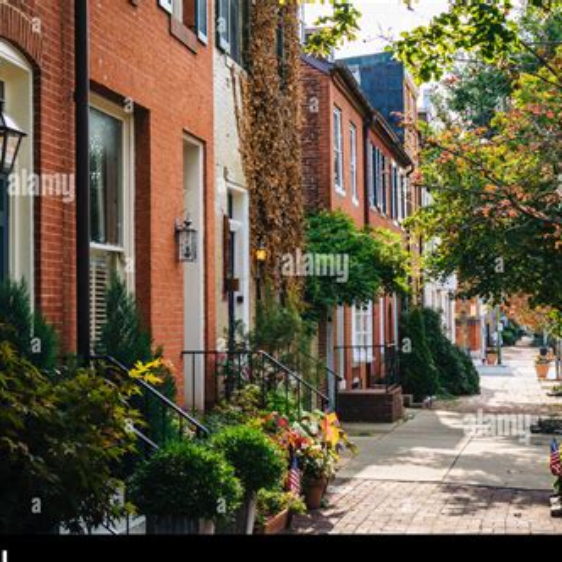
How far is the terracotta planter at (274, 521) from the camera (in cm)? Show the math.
Opposite edges: (254, 534), (290, 518)
Real size ≈ 35.6 cm
Size in the image = √((290 - 254)² + (534 - 518)²) = 39 px
Focal length ≈ 880 px
Depth = focal length · real size / size in the image = 880 · 35.6 / 39 = 803.3 cm
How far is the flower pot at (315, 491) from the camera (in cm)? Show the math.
Opposite edges: (315, 477), (315, 510)
Real size ≈ 33.2 cm
Size in the image = 510 - 477 = 33 px
Depth = focal length · real size / size in the image = 880 · 33.2 / 33 = 885.3 cm
